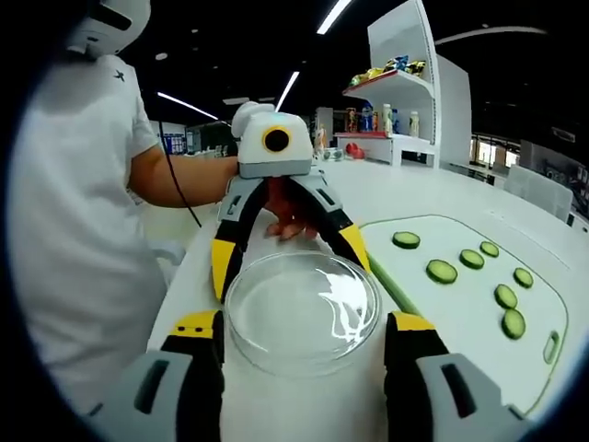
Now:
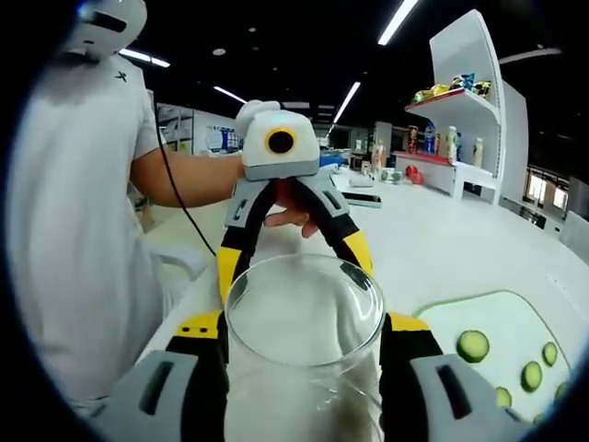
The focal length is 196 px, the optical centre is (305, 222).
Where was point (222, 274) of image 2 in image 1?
moved
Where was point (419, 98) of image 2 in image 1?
[355, 82]
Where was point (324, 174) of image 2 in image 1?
moved
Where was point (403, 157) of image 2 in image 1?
[344, 137]
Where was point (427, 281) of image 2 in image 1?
[365, 214]
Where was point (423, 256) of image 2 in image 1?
[361, 202]
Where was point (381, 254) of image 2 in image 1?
hidden
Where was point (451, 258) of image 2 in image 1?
[385, 201]
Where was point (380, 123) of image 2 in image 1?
[321, 109]
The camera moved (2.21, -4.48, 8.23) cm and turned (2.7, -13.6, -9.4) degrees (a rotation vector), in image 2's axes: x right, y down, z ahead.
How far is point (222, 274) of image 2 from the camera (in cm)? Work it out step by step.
Match in image 1: it moved, so can't triangulate
Depth ≈ 13.6 cm
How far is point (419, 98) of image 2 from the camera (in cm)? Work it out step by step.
Match in image 1: (355, 82)
Lens distortion: too large to triangulate
Depth ≈ 95.8 cm
